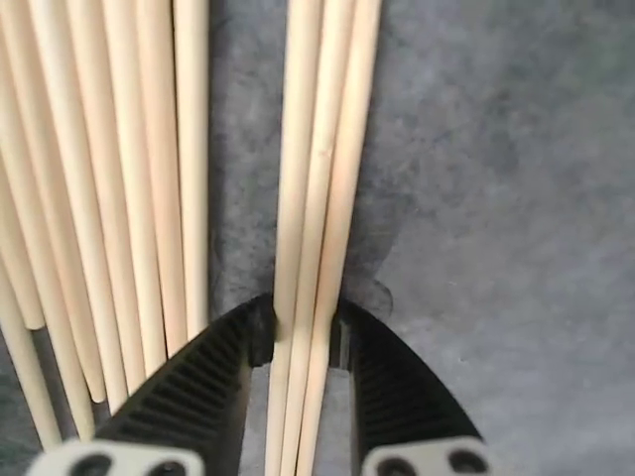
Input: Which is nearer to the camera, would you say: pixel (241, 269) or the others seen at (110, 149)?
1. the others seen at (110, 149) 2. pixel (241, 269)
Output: 1.
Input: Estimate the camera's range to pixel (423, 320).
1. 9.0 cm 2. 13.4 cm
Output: 2.
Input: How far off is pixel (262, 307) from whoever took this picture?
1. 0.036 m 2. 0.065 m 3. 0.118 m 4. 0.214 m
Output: 3.
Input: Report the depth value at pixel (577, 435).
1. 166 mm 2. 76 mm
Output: 1.
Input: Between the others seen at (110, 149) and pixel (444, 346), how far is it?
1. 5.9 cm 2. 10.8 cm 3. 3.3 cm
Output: 2.
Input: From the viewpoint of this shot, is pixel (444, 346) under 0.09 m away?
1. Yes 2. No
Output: 2.
